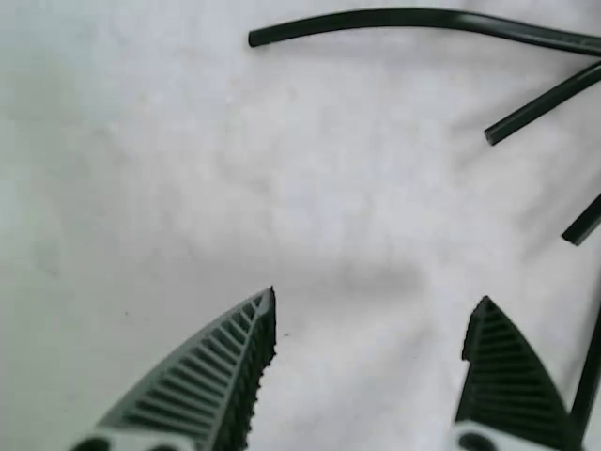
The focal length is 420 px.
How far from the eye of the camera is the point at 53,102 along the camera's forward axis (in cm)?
13.5

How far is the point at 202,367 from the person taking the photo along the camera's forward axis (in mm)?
90

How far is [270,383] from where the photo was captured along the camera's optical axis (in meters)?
0.142

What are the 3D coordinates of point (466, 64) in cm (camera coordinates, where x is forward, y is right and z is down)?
(12.1, 4.7, -4.6)

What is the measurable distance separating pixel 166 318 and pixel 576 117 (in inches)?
5.46

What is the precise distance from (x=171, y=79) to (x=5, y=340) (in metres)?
0.109

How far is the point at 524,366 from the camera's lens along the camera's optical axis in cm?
9.2

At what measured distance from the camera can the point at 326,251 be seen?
0.437 feet

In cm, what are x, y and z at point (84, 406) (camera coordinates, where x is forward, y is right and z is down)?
(15.1, -7.7, 6.4)

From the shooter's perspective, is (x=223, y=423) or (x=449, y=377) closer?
(x=223, y=423)

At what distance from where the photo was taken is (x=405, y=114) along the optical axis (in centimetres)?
12.4

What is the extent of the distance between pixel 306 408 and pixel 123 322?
0.068m

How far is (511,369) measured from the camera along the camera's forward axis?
3.60 inches

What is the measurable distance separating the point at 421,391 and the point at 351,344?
27mm

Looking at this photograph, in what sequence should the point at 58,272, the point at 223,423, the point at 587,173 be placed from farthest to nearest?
the point at 58,272, the point at 587,173, the point at 223,423

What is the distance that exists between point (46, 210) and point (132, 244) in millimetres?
31

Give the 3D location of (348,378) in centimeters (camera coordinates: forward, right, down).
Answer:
(13.9, 1.5, 4.9)

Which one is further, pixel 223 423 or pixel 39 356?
pixel 39 356

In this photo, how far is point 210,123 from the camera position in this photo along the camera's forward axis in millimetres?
131

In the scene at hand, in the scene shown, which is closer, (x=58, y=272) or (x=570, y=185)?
(x=570, y=185)

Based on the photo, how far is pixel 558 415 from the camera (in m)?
0.081

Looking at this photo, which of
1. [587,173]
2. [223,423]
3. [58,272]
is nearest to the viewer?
[223,423]
